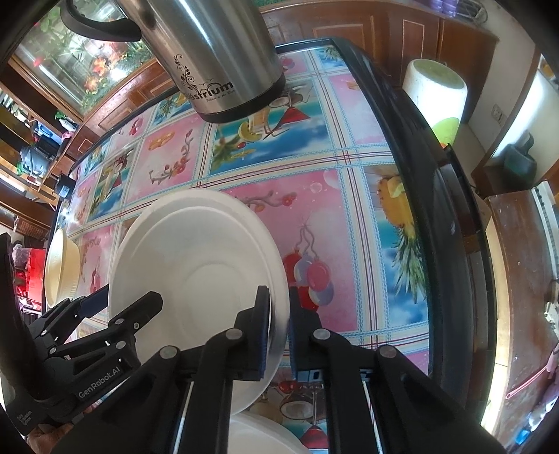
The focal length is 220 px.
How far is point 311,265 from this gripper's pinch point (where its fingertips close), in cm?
3.5

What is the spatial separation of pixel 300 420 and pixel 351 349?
10.6cm

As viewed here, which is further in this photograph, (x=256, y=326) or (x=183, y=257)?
(x=183, y=257)

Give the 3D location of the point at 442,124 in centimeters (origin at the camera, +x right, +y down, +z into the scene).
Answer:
(65.9, -44.5, 58.1)

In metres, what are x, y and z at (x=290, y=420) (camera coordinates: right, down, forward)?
(0.009, 0.137, 0.117)

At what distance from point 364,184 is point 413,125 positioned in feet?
0.307

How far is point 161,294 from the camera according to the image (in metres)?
0.161

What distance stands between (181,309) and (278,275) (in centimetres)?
11.3

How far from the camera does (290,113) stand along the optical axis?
0.660 feet

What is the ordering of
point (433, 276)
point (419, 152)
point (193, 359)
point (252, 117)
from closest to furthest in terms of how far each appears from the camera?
point (193, 359) < point (433, 276) < point (419, 152) < point (252, 117)

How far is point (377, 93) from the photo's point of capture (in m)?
0.175

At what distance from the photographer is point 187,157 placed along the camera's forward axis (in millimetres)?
225

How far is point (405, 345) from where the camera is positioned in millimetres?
113

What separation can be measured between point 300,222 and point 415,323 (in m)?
0.113

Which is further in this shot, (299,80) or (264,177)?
(299,80)

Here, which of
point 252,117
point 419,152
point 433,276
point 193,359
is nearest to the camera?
point 193,359

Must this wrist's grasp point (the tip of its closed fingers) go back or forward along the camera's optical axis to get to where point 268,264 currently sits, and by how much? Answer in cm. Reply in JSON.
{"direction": "back", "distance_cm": 2.2}

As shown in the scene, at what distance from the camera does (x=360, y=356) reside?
69 millimetres

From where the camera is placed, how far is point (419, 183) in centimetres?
13.8

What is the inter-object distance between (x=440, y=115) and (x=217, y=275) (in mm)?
936

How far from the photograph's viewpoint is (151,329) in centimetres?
14.6

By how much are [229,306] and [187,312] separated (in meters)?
0.041

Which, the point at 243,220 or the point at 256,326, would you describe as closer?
the point at 256,326

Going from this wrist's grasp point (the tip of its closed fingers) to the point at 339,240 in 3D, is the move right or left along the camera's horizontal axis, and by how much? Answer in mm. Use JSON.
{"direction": "right", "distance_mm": 43}

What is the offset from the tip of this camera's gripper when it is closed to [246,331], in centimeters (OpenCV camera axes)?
(-1.4, 0.3, -4.6)

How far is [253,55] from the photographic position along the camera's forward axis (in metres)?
0.156

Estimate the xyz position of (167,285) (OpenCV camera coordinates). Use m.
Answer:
(-0.095, 0.043, 0.165)
